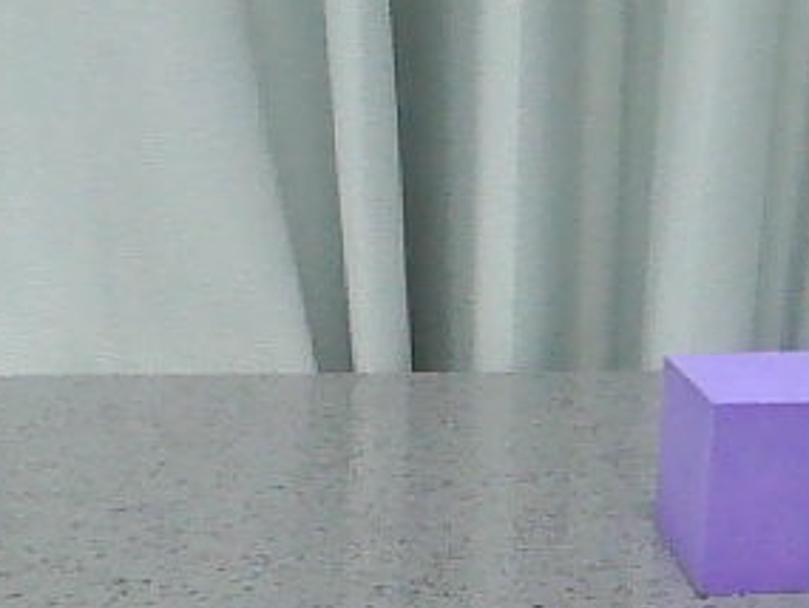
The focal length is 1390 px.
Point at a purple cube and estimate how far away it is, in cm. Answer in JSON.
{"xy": [784, 444], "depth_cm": 39.9}
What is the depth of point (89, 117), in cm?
60.8
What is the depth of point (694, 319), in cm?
67.2
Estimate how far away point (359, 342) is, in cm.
65.7
